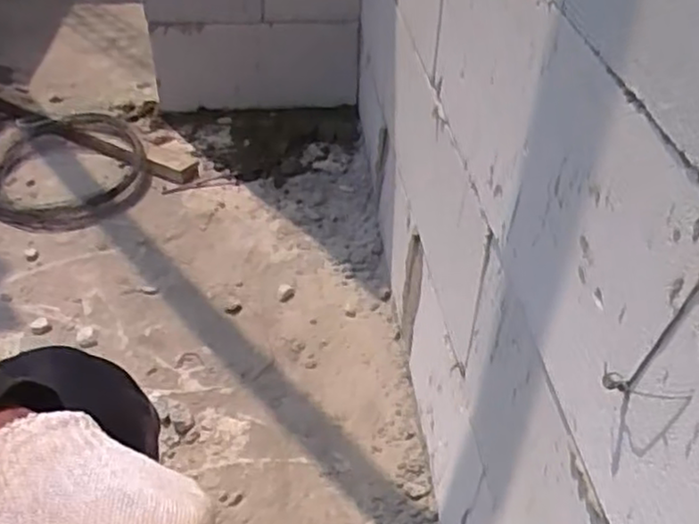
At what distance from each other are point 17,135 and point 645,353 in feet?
4.332

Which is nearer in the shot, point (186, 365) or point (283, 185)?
point (186, 365)

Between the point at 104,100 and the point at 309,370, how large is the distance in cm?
85.0

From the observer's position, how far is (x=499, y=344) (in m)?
0.579

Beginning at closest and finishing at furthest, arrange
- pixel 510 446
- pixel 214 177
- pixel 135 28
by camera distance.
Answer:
pixel 510 446 < pixel 214 177 < pixel 135 28

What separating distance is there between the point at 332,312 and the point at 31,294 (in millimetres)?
469

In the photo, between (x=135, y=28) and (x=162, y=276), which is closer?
(x=162, y=276)

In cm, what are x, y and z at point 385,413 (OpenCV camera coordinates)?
(4.9, 20.5, 96.6)

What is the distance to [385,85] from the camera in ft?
4.612

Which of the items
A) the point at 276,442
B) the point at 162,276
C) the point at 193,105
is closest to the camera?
the point at 276,442

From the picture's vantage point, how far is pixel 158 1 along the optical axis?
1.319 m

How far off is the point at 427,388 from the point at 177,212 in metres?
0.609

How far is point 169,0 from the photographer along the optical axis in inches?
51.98

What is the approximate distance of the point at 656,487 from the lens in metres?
0.338

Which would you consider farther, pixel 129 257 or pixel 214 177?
pixel 214 177

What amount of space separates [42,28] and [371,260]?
3.683 feet

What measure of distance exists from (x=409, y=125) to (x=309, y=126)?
53.7cm

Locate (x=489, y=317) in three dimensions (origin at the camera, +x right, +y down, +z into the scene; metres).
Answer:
(0.121, 0.048, 0.615)

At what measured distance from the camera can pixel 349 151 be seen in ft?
4.711

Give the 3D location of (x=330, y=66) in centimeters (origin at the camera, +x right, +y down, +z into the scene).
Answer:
(-3.9, -39.7, 144.3)

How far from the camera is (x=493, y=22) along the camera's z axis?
1.848 ft

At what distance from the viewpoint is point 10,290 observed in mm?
1108

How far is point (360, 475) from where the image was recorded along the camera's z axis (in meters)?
0.885
